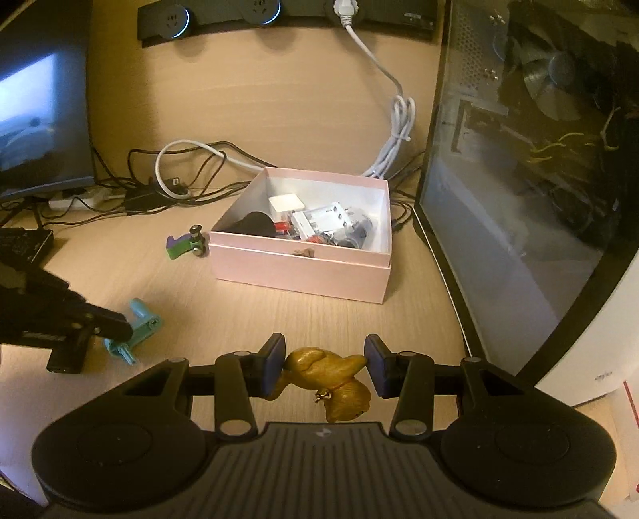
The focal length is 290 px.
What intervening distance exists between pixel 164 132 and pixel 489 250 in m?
0.550

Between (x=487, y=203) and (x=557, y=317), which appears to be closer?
(x=557, y=317)

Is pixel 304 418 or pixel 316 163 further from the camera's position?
pixel 316 163

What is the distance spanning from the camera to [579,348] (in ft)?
0.446

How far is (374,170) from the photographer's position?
517 mm

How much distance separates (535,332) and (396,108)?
1.295 ft

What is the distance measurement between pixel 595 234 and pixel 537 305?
2.78 inches

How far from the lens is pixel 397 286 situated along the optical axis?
1.217ft

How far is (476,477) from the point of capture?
39 millimetres

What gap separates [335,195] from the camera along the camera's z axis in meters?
0.478

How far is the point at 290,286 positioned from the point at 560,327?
270 mm

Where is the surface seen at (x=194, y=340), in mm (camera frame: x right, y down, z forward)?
(-144, 84, 273)

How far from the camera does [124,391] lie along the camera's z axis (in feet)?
0.191

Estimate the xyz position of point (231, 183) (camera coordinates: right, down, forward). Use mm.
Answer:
(-201, -138, 534)

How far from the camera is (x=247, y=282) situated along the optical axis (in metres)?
0.344

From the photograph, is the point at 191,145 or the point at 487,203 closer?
the point at 487,203

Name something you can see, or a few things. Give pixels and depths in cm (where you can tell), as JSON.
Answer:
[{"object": "monitor", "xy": [40, 119]}, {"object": "glass-sided case", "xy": [519, 199]}, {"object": "power strip", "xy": [279, 15], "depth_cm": 35.4}]

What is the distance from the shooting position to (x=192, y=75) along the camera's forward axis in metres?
0.400
